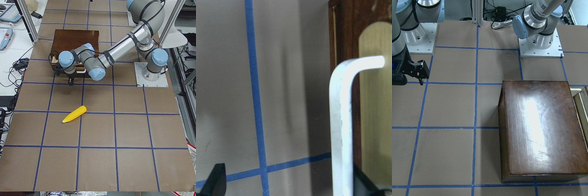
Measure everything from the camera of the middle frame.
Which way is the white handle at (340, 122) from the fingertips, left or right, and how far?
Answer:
Right by 39 mm
